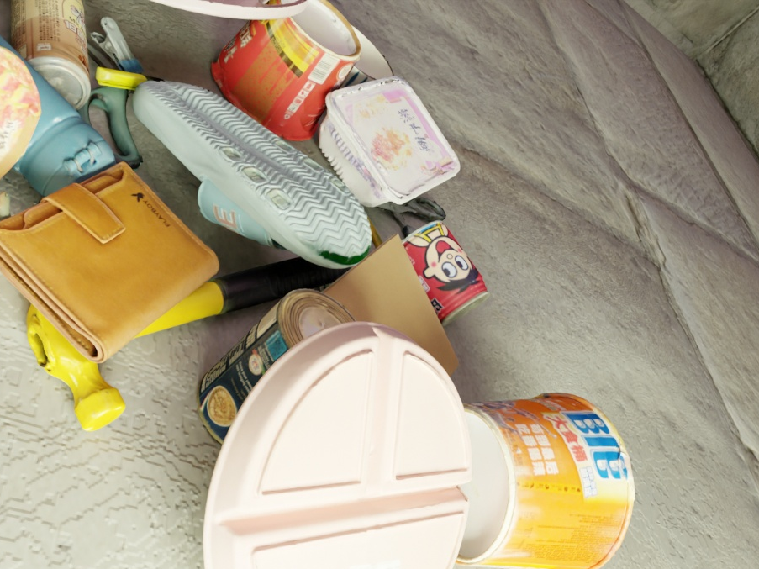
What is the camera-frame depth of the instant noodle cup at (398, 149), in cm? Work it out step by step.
Edge pixels: (344, 87), (416, 198)
Real size parallel to the image plane ≈ 14.6 cm
Size in pixels = sqrt((416 - 344)^2 + (198 - 87)^2) = 132 px
Focal length ≈ 770 px
Depth = focal length * real size / size in pixels = 770 * 14.6 / 132 = 85.2 cm
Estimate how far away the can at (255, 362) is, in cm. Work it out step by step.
Edge pixels: (202, 422), (335, 300)
Real size parallel to the image plane ≈ 12.6 cm
Size in pixels = sqrt((335 - 202)^2 + (422 - 300)^2) = 180 px
Depth = focal length * real size / size in pixels = 770 * 12.6 / 180 = 53.9 cm
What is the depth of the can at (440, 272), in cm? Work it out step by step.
Edge pixels: (424, 225), (465, 308)
Real size parallel to the image plane ≈ 9.7 cm
Size in pixels = sqrt((465 - 424)^2 + (308 - 225)^2) = 93 px
Depth = focal length * real size / size in pixels = 770 * 9.7 / 93 = 80.3 cm
